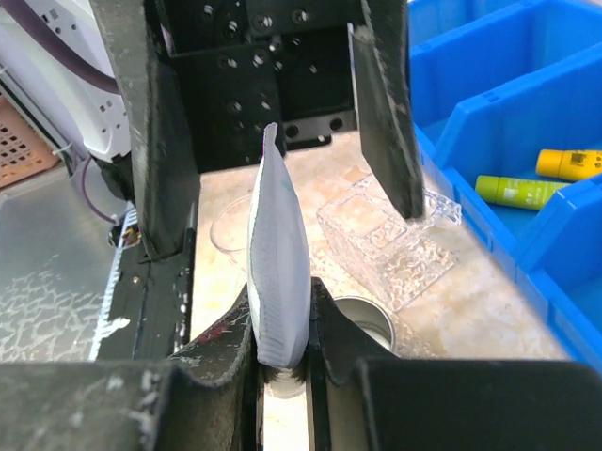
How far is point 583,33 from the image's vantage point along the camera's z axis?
46.2 cm

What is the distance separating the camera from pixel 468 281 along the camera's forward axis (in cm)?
40.2

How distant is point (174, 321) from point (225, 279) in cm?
7.9

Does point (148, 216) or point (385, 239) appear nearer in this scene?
point (148, 216)

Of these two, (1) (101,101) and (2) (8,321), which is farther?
(2) (8,321)

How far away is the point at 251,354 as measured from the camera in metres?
0.085

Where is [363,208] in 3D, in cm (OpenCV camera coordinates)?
(7.9, -2.2, 51.7)

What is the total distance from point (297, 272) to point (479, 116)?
1.222ft

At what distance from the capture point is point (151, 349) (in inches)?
18.60

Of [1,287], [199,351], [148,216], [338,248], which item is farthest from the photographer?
[1,287]

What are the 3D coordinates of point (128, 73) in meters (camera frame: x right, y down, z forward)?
(-0.053, -0.047, 0.125)

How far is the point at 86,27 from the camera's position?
42.5cm

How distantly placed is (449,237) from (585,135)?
0.192 m

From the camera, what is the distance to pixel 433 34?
65.0 centimetres

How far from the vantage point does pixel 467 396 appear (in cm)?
3.2

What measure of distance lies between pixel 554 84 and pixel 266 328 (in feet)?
1.415

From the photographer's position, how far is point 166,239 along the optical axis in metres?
0.115

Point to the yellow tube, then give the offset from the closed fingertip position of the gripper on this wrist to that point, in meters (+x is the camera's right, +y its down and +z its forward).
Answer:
[585, 161], offset (0.296, -0.088, 0.264)
